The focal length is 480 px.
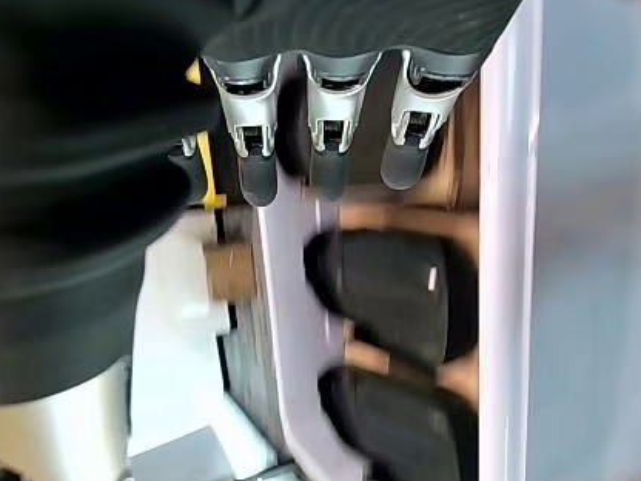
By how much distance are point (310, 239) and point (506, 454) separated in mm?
331

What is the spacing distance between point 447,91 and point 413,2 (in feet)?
0.160

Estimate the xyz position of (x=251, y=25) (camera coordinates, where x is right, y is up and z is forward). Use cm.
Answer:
(-1.1, 3.4, 7.8)

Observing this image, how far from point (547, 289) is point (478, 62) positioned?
0.802ft

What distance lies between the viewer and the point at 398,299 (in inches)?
17.25

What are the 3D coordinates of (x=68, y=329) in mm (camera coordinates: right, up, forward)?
(-31, -11, 59)

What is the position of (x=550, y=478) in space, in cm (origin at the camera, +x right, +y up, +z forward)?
(17.0, -17.6, 35.7)

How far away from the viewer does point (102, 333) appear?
2.49 inches

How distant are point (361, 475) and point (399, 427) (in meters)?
0.109

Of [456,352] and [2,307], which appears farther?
[456,352]

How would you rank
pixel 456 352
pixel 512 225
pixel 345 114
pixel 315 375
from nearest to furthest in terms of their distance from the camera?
pixel 345 114, pixel 512 225, pixel 456 352, pixel 315 375

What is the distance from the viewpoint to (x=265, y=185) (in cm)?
17.5

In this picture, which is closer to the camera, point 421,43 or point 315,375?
point 421,43

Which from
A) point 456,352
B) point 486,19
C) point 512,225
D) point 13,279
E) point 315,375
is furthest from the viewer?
point 315,375

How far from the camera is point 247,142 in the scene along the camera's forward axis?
0.508 feet

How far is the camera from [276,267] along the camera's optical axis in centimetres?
56.6

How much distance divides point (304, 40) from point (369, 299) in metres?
0.408

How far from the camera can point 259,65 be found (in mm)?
125

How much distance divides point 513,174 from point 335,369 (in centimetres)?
36.6

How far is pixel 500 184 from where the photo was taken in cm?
26.1

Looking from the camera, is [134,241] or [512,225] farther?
[512,225]

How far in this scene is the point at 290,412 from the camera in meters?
0.613

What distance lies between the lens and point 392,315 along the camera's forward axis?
17.75 inches
